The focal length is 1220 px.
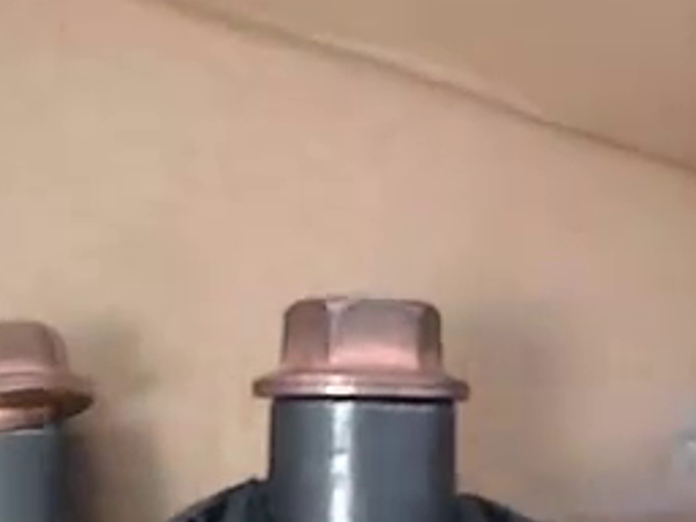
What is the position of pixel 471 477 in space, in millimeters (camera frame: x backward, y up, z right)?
(-153, -27, 16)

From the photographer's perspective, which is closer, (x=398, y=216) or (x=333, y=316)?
(x=333, y=316)

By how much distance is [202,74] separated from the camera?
0.172 m

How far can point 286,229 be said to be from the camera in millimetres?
164

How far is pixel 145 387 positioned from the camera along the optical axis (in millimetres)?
155

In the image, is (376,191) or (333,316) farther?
(376,191)

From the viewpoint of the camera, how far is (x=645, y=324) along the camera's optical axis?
6.34 inches

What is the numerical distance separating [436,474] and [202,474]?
45mm

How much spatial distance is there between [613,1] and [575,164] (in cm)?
2.9

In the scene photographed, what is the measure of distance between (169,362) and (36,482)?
27 millimetres

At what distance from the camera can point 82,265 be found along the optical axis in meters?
0.161

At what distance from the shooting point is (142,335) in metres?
0.158

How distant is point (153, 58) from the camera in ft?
0.566

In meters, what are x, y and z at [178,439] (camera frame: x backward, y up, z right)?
(-0.153, -0.022, -0.021)

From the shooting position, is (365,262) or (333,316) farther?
(365,262)

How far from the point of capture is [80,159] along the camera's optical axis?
167 millimetres

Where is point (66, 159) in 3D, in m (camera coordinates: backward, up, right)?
(-0.166, 0.014, -0.037)

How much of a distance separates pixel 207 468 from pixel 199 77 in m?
0.055

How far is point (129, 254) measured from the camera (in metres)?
0.162
